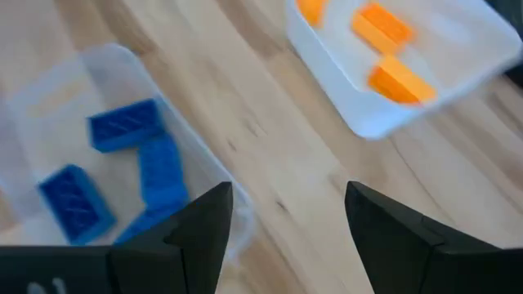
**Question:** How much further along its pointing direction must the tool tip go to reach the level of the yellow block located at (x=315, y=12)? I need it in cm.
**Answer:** 23.1

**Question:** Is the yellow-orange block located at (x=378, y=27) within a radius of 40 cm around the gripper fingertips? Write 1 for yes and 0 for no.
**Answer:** 1

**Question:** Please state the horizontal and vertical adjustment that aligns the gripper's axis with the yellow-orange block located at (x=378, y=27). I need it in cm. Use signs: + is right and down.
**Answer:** (11.4, -7.9)

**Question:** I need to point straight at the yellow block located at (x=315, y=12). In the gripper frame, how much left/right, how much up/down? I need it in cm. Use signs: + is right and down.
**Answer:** (4.4, -9.4)

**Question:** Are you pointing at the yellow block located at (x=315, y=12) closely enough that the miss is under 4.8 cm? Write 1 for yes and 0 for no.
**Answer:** 0

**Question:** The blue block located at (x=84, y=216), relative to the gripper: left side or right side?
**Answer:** left

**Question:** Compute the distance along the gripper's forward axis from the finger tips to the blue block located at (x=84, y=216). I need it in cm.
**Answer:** 8.7

